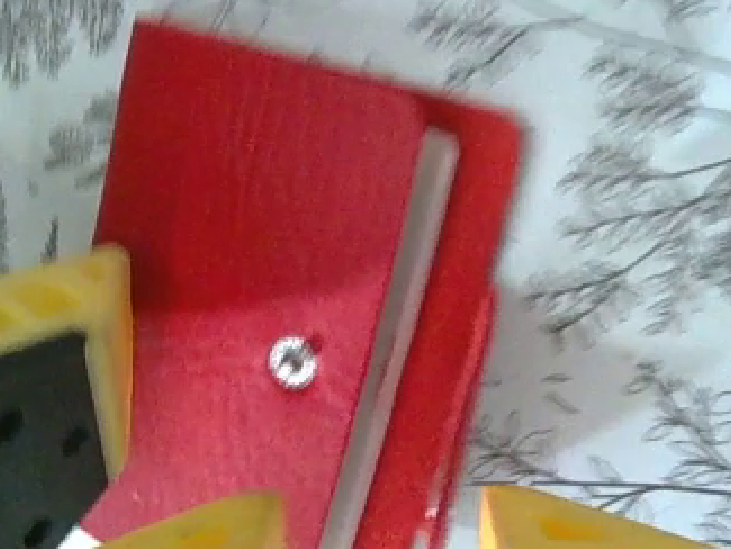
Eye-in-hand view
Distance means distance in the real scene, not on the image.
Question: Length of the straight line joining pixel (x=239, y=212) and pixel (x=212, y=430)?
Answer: 4.4 cm.

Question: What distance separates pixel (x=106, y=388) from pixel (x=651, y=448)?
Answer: 9.3 cm.

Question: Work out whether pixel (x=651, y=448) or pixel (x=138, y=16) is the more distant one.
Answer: Pixel (x=138, y=16).

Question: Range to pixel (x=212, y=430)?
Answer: 17.5 cm.

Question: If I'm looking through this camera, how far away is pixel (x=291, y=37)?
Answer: 17.2 cm.

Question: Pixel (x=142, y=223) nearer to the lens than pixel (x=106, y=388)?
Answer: No.

